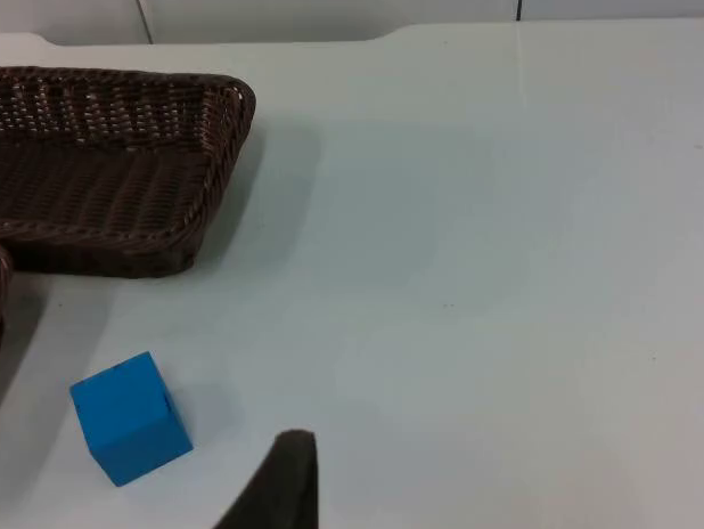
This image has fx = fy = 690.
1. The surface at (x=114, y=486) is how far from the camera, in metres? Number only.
0.41
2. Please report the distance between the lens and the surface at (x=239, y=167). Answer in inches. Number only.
24
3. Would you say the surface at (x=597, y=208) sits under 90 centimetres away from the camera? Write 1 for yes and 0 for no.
1
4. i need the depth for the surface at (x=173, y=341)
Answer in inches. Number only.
19
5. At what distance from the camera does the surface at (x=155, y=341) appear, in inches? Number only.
19
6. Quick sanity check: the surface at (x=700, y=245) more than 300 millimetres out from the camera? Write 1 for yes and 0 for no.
1
